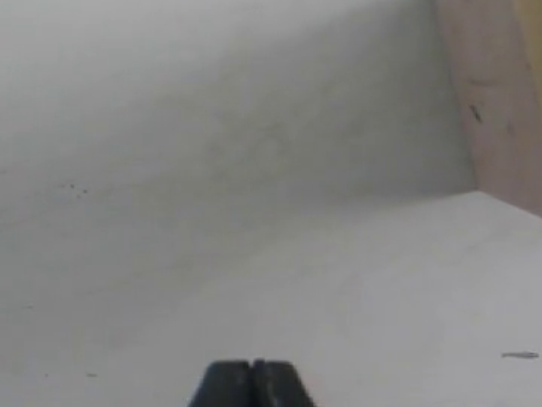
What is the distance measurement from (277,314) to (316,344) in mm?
19

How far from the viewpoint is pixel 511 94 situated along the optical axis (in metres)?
0.212

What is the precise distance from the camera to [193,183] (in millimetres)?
274

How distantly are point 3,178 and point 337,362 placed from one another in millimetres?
143

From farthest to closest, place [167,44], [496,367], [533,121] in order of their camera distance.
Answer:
[496,367] → [167,44] → [533,121]

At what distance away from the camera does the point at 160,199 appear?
0.274 m

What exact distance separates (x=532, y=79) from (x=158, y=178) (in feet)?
0.447

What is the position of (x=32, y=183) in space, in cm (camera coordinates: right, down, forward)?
(-8.8, -0.7, 27.2)

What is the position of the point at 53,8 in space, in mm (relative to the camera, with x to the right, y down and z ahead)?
(-77, -69, 264)

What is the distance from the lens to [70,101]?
0.268m

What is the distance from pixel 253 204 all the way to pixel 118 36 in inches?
3.05

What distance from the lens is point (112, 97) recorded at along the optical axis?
0.268 meters

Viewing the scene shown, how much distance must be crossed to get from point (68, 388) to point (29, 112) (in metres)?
0.106

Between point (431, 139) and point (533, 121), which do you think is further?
point (431, 139)

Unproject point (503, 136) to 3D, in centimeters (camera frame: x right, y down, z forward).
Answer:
(7.1, -2.0, 23.1)

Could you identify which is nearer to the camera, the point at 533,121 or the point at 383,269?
the point at 533,121

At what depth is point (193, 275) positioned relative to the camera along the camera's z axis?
0.914 ft

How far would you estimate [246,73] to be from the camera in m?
0.268

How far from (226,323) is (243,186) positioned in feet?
0.174

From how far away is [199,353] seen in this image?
283 mm

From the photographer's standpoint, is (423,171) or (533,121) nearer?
(533,121)

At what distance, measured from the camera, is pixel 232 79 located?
0.269 m

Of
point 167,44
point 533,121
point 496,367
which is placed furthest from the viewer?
point 496,367
